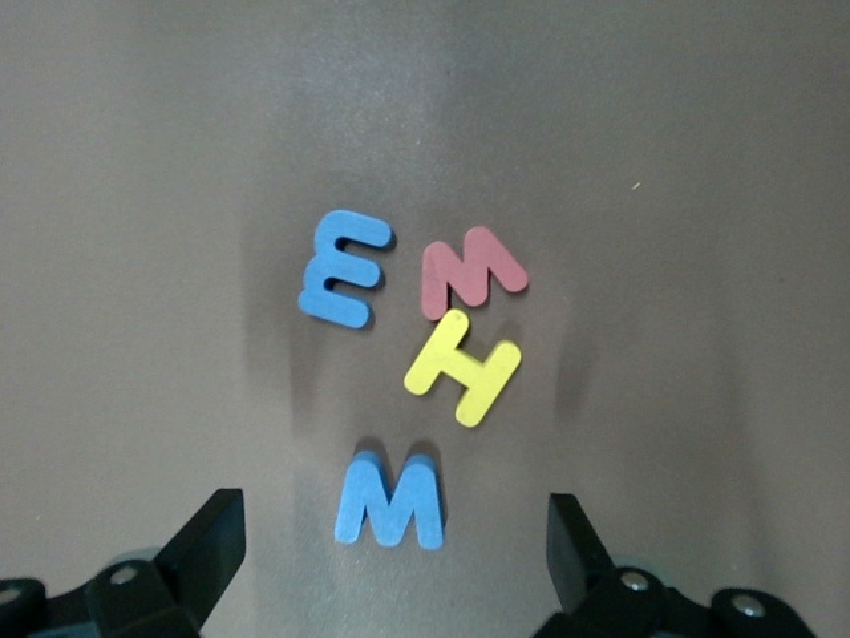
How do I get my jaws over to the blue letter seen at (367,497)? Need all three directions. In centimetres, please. left 1.1, up 0.1, forward 1.5
